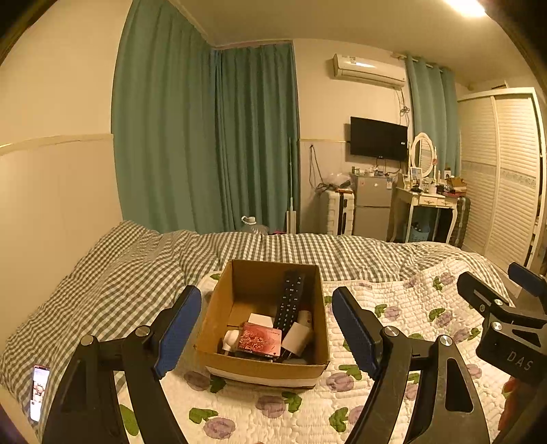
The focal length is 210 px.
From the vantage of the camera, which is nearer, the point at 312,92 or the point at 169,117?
the point at 169,117

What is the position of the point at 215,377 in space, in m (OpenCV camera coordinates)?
(-0.083, 0.244, 0.292)

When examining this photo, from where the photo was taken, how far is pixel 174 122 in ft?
4.301

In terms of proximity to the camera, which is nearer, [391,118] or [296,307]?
[296,307]

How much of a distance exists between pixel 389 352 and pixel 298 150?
2.343 meters

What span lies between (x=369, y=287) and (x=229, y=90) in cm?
248.5

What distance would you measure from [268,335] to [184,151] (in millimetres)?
1575

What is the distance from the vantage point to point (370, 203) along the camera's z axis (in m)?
1.876

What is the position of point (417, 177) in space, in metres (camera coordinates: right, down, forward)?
(1.736, -0.652, 1.868)

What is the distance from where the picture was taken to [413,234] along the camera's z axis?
1.856 metres

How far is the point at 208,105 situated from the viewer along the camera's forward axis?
1.900m

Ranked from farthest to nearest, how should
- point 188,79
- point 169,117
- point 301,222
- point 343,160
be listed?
point 301,222 → point 343,160 → point 188,79 → point 169,117

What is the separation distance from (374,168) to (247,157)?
1459 millimetres

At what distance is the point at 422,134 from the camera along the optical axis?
5.666 feet

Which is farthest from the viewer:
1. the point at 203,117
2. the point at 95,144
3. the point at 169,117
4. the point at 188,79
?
the point at 203,117

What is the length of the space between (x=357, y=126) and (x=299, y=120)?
2.131 feet

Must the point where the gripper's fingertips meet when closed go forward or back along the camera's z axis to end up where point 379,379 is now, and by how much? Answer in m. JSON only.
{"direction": "back", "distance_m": 0.078}

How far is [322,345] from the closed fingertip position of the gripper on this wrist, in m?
0.211

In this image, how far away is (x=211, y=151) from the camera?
6.957 feet

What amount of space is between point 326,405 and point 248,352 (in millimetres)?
160

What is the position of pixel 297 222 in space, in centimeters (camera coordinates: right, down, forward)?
(38.6, -14.0, 246.0)

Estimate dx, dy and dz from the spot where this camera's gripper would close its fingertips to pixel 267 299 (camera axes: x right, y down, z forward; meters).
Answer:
(0.006, 0.110, 0.328)

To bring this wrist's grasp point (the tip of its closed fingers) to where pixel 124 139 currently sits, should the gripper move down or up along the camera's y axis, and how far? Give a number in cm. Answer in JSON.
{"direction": "up", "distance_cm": 55.5}

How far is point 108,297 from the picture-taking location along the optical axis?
346mm

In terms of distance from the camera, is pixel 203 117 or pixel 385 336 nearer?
pixel 385 336

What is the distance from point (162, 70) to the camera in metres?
1.024

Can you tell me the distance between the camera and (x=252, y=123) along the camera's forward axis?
2135 millimetres
